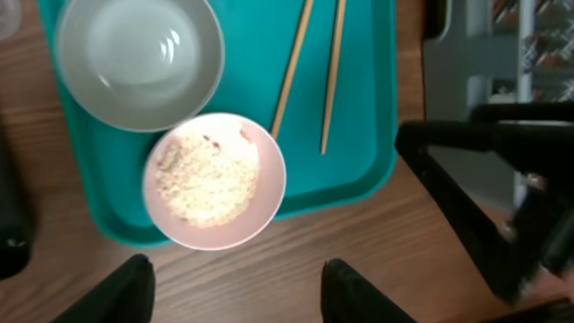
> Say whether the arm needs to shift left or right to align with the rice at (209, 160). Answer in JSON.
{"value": "left"}
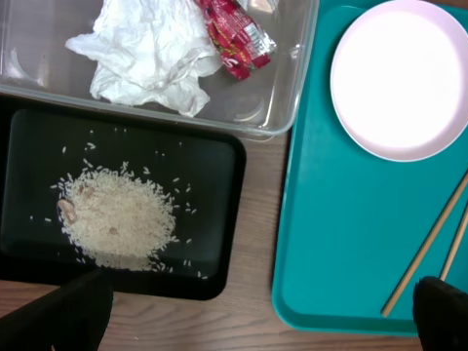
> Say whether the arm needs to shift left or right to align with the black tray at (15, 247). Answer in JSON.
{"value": "left"}
